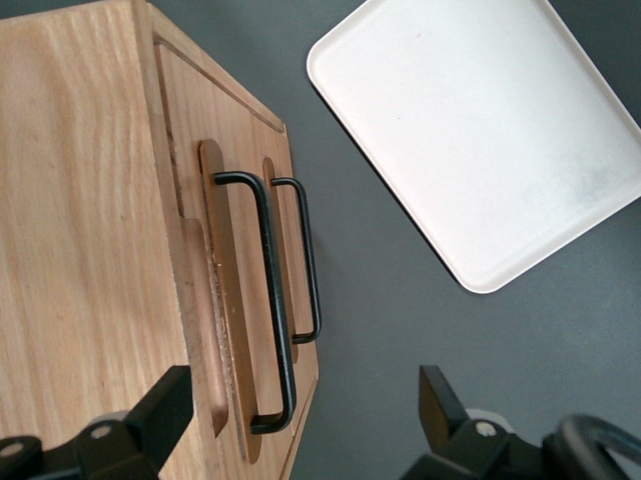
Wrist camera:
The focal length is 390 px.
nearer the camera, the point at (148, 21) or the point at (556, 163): the point at (148, 21)
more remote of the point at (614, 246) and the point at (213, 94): the point at (614, 246)
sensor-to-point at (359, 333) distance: 52.0 cm
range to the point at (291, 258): 43.8 cm
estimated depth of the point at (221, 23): 49.3 cm
